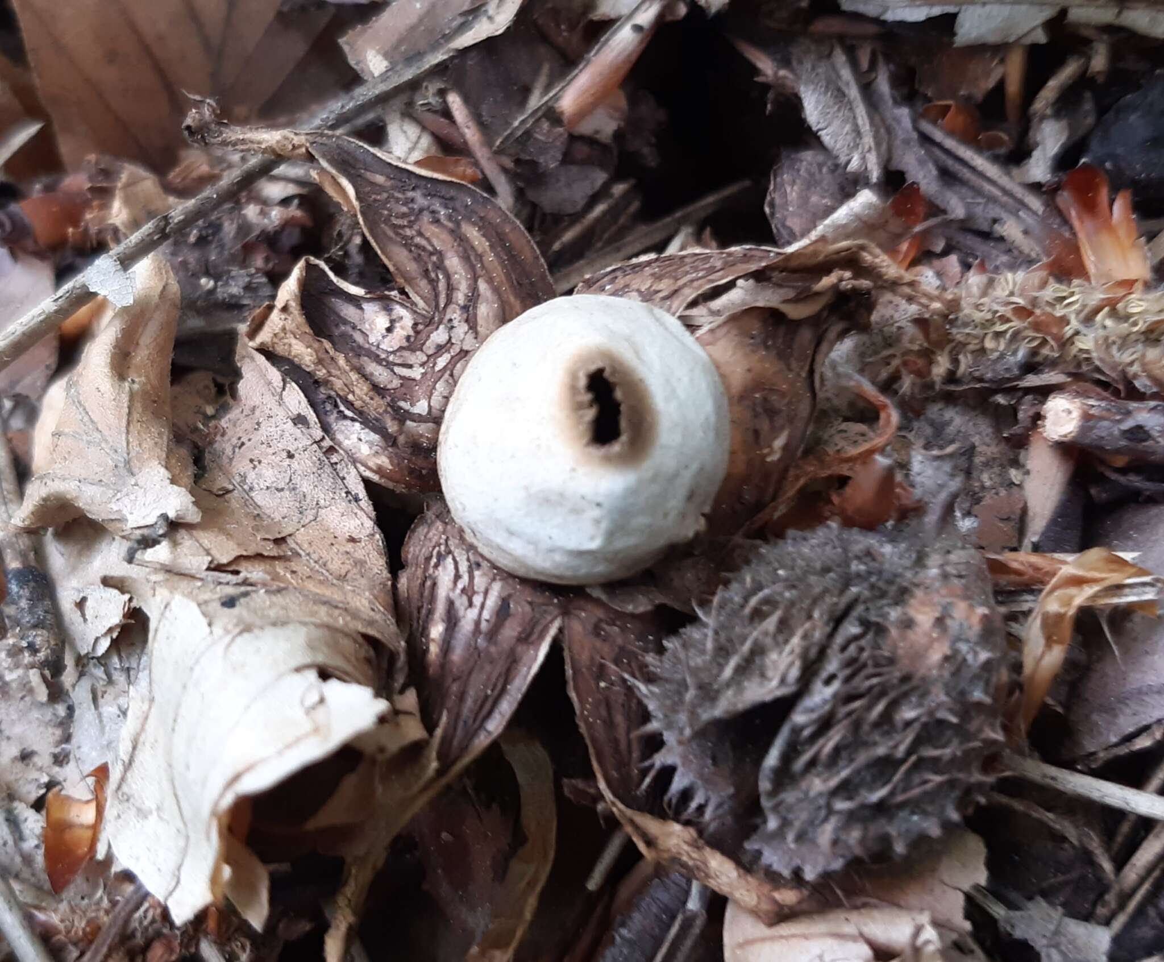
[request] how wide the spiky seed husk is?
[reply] 1.9 centimeters
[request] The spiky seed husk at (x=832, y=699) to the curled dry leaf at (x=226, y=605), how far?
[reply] 3.7 centimeters
